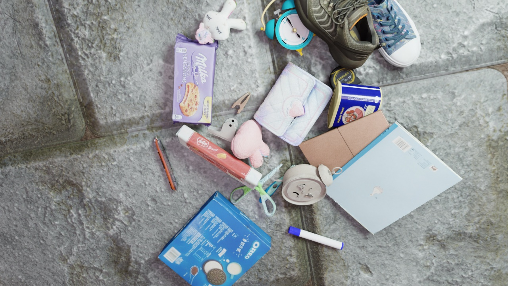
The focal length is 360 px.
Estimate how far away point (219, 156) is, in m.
0.85
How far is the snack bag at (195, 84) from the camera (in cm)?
85.0
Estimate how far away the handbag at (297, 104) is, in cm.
83.3
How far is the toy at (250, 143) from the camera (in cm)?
85.9
